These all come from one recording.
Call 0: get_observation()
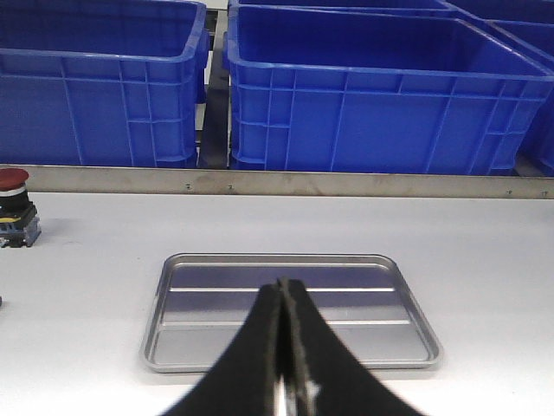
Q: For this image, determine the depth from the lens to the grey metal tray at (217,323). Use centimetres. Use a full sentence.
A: Relative to the camera, the grey metal tray at (217,323) sits at a depth of 36.3 centimeters.
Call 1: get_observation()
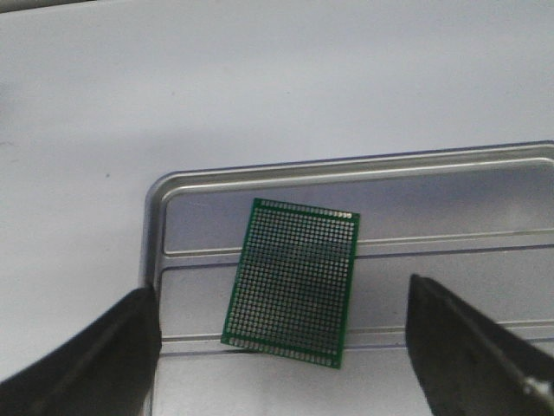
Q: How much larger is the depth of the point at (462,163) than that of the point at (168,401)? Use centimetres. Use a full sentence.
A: Taking the point at (168,401) as the reference, the point at (462,163) is farther away by 3.2 centimeters.
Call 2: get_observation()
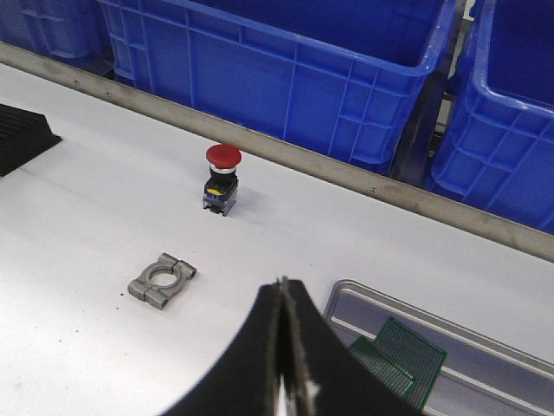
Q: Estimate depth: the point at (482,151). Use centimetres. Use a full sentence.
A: The photo places the point at (482,151) at a depth of 47.6 centimeters.
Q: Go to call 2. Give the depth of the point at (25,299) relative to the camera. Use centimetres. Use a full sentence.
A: The point at (25,299) appears at a camera distance of 37.9 centimeters.
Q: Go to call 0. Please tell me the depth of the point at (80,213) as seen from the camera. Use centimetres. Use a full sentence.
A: The point at (80,213) sits 51.8 centimeters from the camera.
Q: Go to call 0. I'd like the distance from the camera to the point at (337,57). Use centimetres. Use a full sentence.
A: In camera coordinates, the point at (337,57) has a depth of 80.9 centimeters.
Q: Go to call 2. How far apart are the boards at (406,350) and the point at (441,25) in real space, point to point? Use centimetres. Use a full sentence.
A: Measured in 3D, the distance from the boards at (406,350) to the point at (441,25) is 37.4 centimeters.
